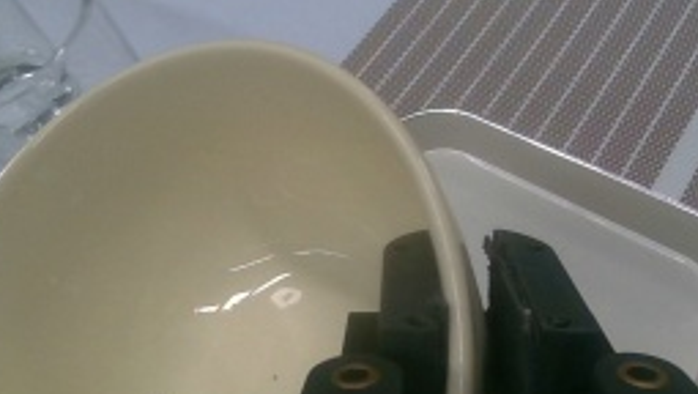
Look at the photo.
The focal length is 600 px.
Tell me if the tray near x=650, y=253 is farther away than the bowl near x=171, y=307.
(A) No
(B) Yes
B
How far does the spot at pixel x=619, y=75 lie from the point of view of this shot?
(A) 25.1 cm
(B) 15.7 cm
A
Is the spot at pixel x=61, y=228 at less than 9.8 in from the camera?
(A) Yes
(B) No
A
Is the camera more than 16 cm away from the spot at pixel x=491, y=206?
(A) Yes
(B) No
A
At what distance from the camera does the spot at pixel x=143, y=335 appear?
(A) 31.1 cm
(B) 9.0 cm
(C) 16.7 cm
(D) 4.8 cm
C
